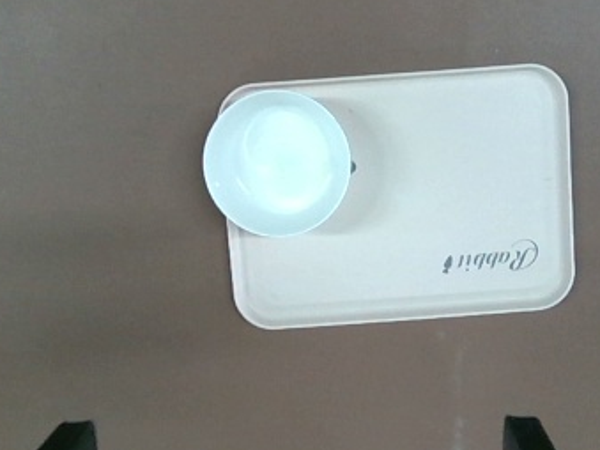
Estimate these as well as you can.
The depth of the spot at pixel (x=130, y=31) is 59.8 cm.
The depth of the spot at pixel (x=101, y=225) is 63.2 cm.
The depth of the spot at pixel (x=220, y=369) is 65.0 cm.
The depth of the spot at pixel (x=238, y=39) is 59.3 cm.
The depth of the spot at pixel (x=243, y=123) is 57.8 cm.
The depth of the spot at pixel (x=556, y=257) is 60.9 cm.
